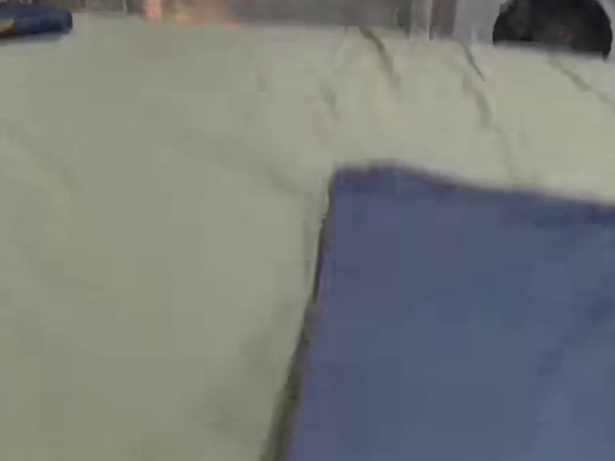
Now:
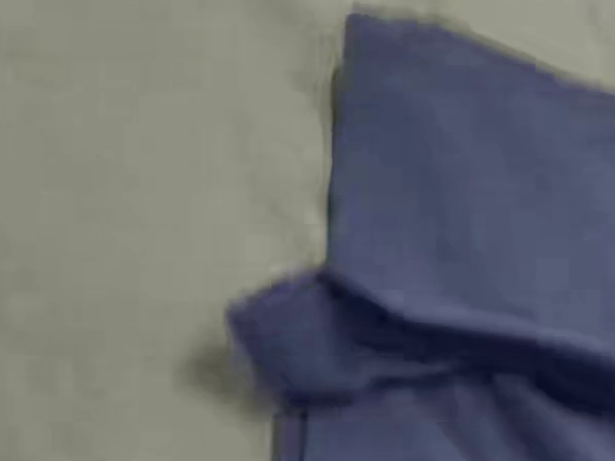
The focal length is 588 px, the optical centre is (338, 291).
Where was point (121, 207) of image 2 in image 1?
[201, 289]
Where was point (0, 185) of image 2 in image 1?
[129, 282]
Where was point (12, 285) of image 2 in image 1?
[146, 328]
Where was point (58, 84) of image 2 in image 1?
[151, 230]
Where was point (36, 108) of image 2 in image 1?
[141, 244]
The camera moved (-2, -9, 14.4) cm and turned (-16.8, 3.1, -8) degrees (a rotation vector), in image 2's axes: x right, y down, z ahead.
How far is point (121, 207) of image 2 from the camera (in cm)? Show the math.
Same point in image 1: (201, 289)
Lens distortion: too large to triangulate
Estimated depth ≈ 19.8 cm
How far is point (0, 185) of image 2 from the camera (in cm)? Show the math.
Same point in image 1: (129, 282)
Lens distortion: too large to triangulate
Estimated depth ≈ 19.1 cm
